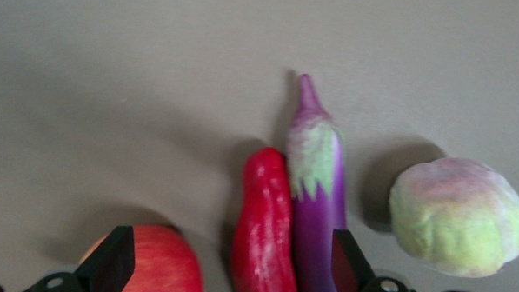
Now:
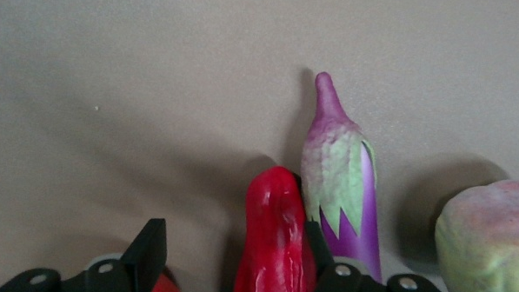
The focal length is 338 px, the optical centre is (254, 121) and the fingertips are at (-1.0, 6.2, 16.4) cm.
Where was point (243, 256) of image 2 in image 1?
[241, 216]
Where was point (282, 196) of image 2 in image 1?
[271, 170]
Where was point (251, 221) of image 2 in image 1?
[248, 189]
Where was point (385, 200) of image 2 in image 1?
[352, 173]
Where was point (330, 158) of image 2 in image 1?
[309, 140]
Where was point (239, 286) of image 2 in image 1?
[238, 239]
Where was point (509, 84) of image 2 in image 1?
[449, 84]
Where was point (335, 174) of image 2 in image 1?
[312, 152]
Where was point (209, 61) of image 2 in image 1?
[213, 63]
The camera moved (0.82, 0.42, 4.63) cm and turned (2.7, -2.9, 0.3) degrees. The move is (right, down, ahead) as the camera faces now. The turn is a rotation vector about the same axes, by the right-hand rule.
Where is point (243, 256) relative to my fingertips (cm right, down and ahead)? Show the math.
In image 1: (241, 216)
Lens distortion: small
With the camera's turn undone = (241, 216) rotated by (-2.7, 2.9, -0.3) degrees = (259, 233)
Shift in y = 233 - 256 = -23 px
Pixels from centre = 233 - 121 = 112 px
Depth = (focal length * move down - pixels from centre * move ahead) / shift = (338 * 0.42 - 112 * 4.63) / (-23) = (141.96 - 518.56) / (-23) = -376.6 / (-23) = 16.4 cm
Right of the camera = (x - centre x) * depth / focal length = (243 - 254) * 16.4 / 338 = -0.5 cm
Down from the camera = (y - centre y) * depth / focal length = (256 - 121) * 16.4 / 338 = 6.6 cm
Offset = (right, down, depth) - fingertips = (-0.5, 6.6, 16.4) - (-1.0, 6.2, 16.4) = (0.5, 0.4, 0.0) cm
Between the fingers? yes
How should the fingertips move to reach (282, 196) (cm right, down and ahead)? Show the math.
In image 1: (271, 170)
Lens distortion: small
With the camera's turn undone = (271, 170) rotated by (-2.7, 2.9, -0.3) degrees = (289, 186)
Shift in y = 186 - 196 = -10 px
Pixels from centre = 186 - 121 = 65 px
Depth = (focal length * move down - pixels from centre * move ahead) / shift = (338 * 0.42 - 65 * 4.63) / (-10) = (141.96 - 300.95) / (-10) = -158.99 / (-10) = 15.9 cm
Right of the camera = (x - centre x) * depth / focal length = (282 - 254) * 15.9 / 338 = 1.3 cm
Down from the camera = (y - centre y) * depth / focal length = (196 - 121) * 15.9 / 338 = 3.5 cm
Offset = (right, down, depth) - fingertips = (1.3, 3.5, 15.9) - (-1.0, 6.2, 16.4) = (2.3, -2.7, -0.5) cm
Between the fingers? no
